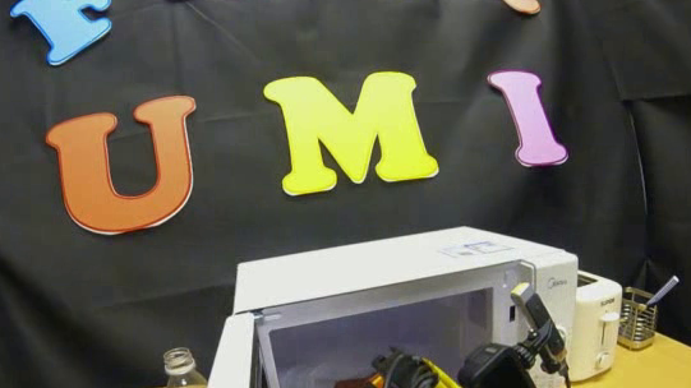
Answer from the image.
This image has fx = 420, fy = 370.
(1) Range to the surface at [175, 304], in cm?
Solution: Roughly 71.5 centimeters.
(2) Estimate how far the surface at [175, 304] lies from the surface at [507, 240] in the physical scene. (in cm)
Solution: Roughly 61.4 centimeters.
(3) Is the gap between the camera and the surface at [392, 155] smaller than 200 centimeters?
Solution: yes
